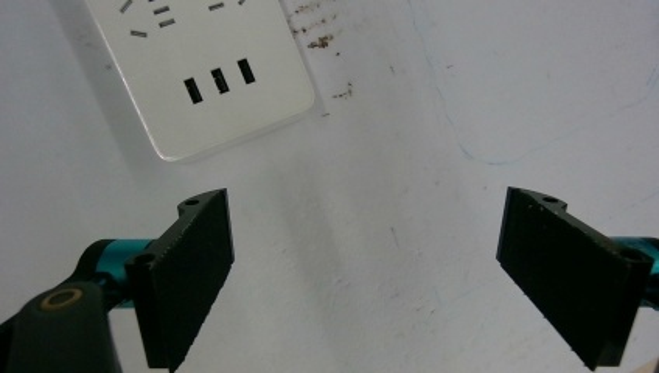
How far from the camera would you say the spot at 44,201 is? Answer in m. -> I'd estimate 0.183 m.
Looking at this photo, is the spot at 240,303 or the spot at 510,352 farther from where the picture was taken? -> That would be the spot at 510,352.
What's the depth of the spot at 476,123 in this frame? Answer in m. -> I'd say 0.222 m.
Any idea how far the spot at 92,106 is from the spot at 611,47? Answer in m. -> They're about 0.337 m apart.
which one is more distant the spot at 92,106 or the spot at 370,342 -> The spot at 370,342, I'd say.
Give me the range from the camera to the spot at 611,47. Answer in m. -> About 0.236 m from the camera.
